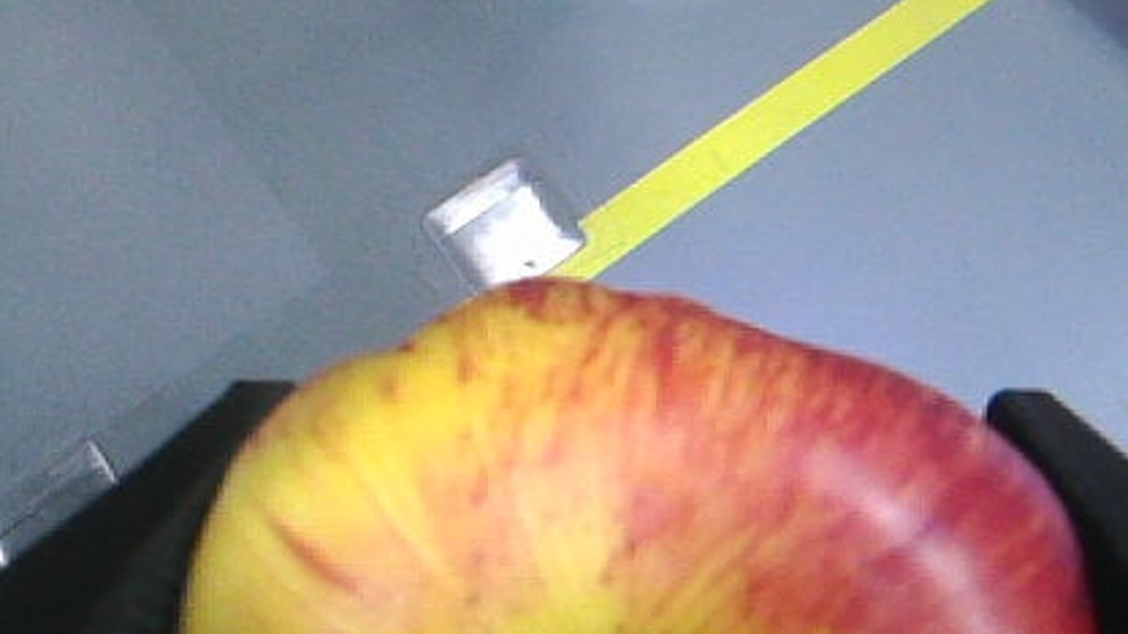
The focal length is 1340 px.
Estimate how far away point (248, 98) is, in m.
1.332
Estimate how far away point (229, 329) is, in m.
1.205
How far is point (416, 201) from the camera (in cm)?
126.5
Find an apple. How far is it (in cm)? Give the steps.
Position in the image: (592, 564)
Edge pixels: (193, 560), (1080, 560)
Apparent size = 1080 - 193 = 887 px
True size: about 6.3 cm
Depth = focal length * true size / apparent size = 1340 * 6.3 / 887 = 9.5 cm
